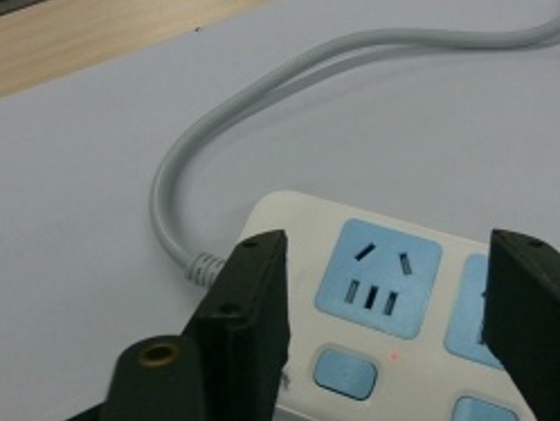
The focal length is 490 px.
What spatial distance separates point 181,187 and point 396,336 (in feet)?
0.399

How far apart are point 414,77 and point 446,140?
0.039 m

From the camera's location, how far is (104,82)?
0.266 m

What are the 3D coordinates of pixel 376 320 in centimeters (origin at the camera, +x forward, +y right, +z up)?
(14.8, 3.0, -3.4)

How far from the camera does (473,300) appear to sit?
0.472 ft

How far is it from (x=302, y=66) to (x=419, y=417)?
16.5 cm

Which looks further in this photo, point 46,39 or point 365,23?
point 46,39

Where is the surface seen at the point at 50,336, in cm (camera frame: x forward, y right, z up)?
(20.1, -8.8, -4.9)

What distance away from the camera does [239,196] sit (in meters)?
0.216

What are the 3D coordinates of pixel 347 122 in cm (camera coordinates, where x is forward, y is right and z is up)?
(22.5, 3.2, 4.0)

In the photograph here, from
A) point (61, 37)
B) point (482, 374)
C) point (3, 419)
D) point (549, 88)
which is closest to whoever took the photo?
point (482, 374)

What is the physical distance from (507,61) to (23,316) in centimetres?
24.0

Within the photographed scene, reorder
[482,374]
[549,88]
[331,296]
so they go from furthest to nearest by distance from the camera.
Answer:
[549,88], [331,296], [482,374]

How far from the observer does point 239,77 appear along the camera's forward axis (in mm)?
251

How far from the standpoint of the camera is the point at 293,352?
0.489ft

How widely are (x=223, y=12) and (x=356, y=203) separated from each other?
0.171m

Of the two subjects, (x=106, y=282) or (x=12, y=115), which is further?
(x=12, y=115)

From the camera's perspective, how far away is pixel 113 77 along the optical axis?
267 mm

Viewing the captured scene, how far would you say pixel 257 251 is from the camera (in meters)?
0.096

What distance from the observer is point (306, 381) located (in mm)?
144

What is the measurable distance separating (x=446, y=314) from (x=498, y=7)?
18.3cm

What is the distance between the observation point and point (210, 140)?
0.767ft

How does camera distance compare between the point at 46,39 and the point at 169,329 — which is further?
the point at 46,39
